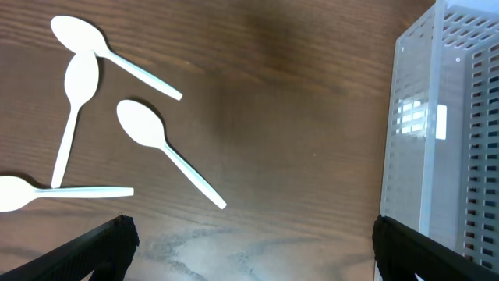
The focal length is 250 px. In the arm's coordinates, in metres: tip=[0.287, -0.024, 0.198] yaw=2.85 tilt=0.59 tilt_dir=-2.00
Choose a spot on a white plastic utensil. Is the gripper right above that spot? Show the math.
White plastic utensil: at (19, 193)
Spot straight below the gripper: (234, 191)
Error right in the picture ~ -0.237 m
Error up in the picture ~ -0.004 m
Picture right, in the arm's axes = (cos(yaw), sin(yaw)) = (cos(2.85), sin(2.85)) = (-0.958, 0.287)
Picture up, in the arm's axes = (-sin(yaw), cos(yaw)) = (-0.287, -0.958)
Move = error right * picture right + error up * picture up = -0.237 * (-0.958, 0.287) + (-0.004) * (-0.287, -0.958) = (0.228, -0.064) m
New position = tip + move = (0.287, -0.024) + (0.228, -0.064) = (0.515, -0.088) m
Distance to move = sqrt(0.228**2 + (-0.064)**2) = 0.237 m
Lined up (within 0.02 m)? 0.237 >= 0.02, so no
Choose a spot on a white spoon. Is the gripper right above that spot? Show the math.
White spoon: at (141, 123)
Spot straight below the gripper: (234, 191)
Error right in the picture ~ -0.110 m
Error up in the picture ~ 0.078 m
Picture right, in the arm's axes = (cos(yaw), sin(yaw)) = (cos(2.85), sin(2.85)) = (-0.958, 0.287)
Picture up, in the arm's axes = (-sin(yaw), cos(yaw)) = (-0.287, -0.958)
Move = error right * picture right + error up * picture up = -0.110 * (-0.958, 0.287) + 0.078 * (-0.287, -0.958) = (0.083, -0.106) m
New position = tip + move = (0.287, -0.024) + (0.083, -0.106) = (0.370, -0.130) m
Distance to move = sqrt(0.083**2 + (-0.106)**2) = 0.135 m
Lined up (within 0.02 m)? 0.135 >= 0.02, so no
